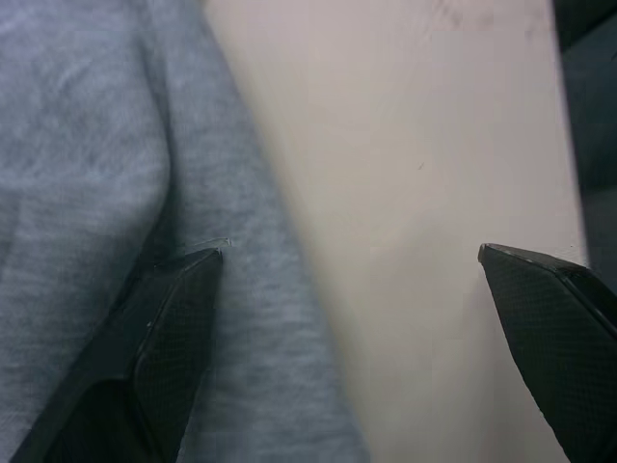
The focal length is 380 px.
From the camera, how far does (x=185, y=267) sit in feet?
0.255

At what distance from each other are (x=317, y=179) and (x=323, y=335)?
47mm

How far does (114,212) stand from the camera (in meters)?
0.080

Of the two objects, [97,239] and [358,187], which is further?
[358,187]

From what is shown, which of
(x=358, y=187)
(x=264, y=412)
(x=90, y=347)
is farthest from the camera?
(x=358, y=187)

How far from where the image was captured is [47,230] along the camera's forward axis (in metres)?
0.075

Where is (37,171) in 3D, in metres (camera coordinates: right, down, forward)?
(-0.061, -0.014, 0.084)

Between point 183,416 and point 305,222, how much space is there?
0.061 m

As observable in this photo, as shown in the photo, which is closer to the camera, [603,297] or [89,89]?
[603,297]

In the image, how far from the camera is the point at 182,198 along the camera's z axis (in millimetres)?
94

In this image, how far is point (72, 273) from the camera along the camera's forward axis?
73 mm

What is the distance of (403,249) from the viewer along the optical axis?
0.370 feet

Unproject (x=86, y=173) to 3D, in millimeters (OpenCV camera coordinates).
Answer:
(-50, -13, 85)

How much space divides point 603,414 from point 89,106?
12.2cm

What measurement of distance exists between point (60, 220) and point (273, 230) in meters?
0.047

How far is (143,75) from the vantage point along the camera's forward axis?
96 millimetres

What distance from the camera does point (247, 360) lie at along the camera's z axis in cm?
8.8

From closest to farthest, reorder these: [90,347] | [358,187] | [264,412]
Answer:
[90,347] → [264,412] → [358,187]

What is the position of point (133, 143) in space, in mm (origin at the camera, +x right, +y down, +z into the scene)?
(-41, -21, 88)

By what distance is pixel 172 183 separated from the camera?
94 millimetres

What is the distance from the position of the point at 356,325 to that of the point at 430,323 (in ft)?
0.068

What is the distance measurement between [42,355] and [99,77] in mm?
65

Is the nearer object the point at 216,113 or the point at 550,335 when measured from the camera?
the point at 550,335
